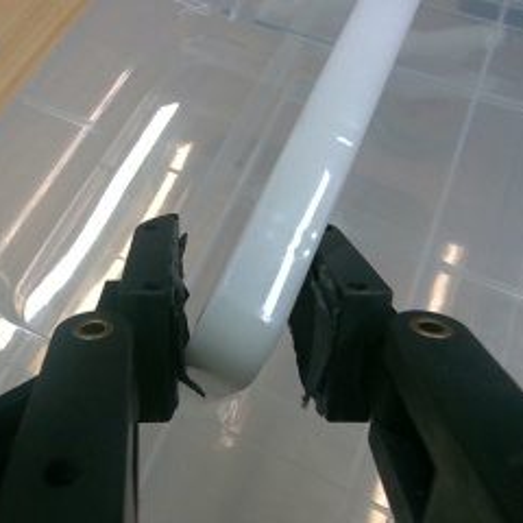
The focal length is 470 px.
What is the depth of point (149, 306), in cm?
8.3
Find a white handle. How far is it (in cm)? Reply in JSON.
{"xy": [303, 184], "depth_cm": 9.8}
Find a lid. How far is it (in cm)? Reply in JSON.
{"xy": [487, 164], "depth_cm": 34.3}
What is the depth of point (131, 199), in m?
0.34
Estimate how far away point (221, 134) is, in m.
0.36
